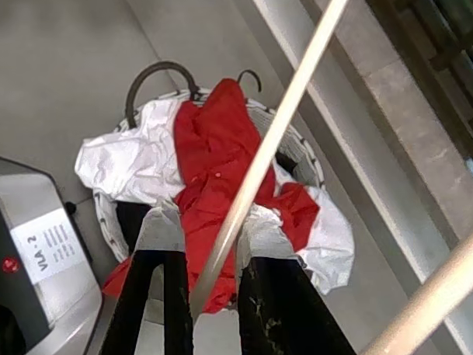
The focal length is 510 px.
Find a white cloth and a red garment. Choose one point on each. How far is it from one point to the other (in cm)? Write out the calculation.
White cloth: at (124, 161), depth ~ 78.7 cm
Red garment: at (217, 140), depth ~ 78.2 cm
Gap across the image ~ 14.7 cm
Depth gap = 78.7 - 78.2 = 0.5 cm
Straight-line distance = sqrt(gap across the image**2 + depth gap**2) = sqrt(14.7**2 + 0.5**2) = 14.7 cm
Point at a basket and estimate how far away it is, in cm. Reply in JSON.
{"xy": [293, 146], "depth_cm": 84.1}
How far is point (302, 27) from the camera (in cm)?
105.9
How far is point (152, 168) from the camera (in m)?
0.798
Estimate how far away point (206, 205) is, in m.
0.729
